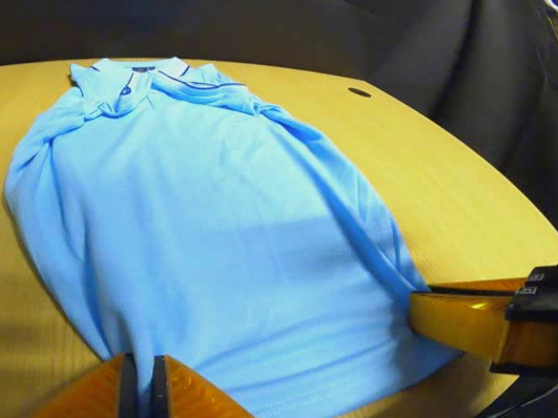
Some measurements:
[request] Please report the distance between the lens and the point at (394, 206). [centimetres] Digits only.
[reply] 32.7
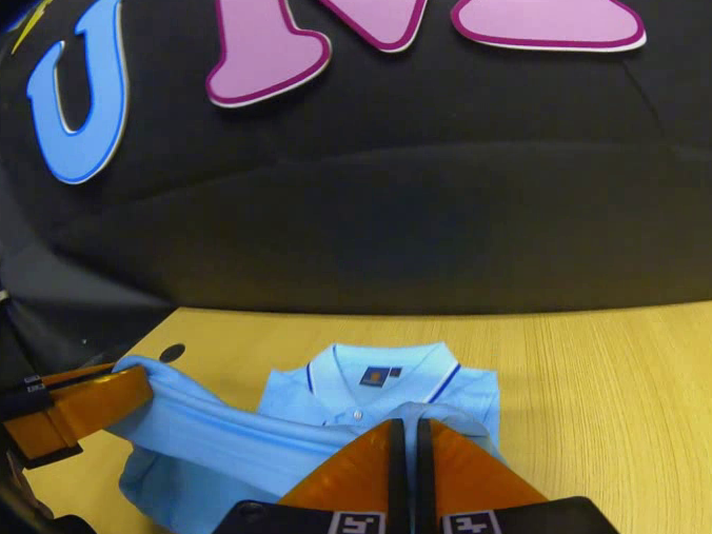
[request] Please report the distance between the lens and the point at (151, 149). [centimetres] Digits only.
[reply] 33.0
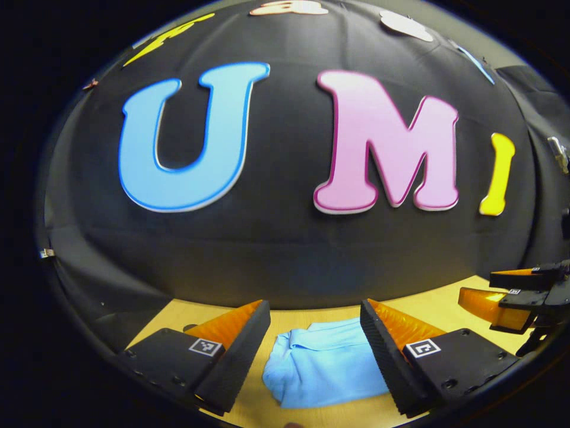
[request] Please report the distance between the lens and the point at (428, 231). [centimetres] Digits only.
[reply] 32.1
